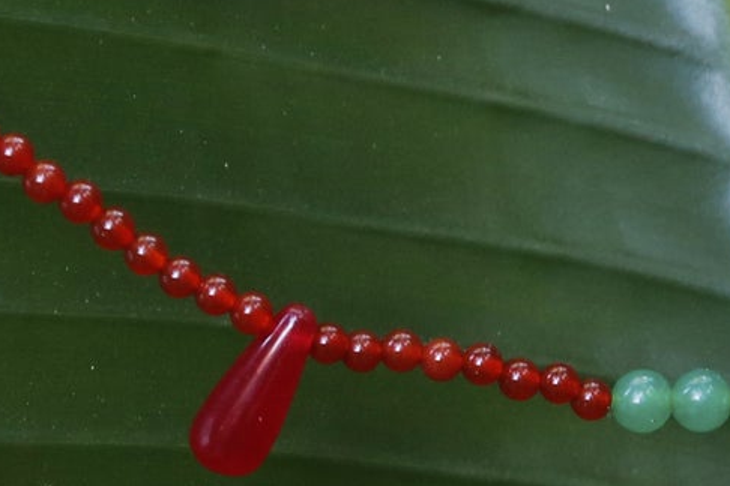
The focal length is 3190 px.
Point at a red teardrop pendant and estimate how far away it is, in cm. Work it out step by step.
Pixel: (254, 396)
Edge pixels: (211, 468), (308, 309)
Size in pixels = sqrt((308 - 211)**2 + (468 - 309)**2) = 186 px
True size ~ 1.8 cm
Distance = focal length * true size / size in pixels = 3190 * 1.8 / 186 = 30.9 cm
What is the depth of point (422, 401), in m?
0.328
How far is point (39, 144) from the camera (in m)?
0.314
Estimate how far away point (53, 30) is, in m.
0.313
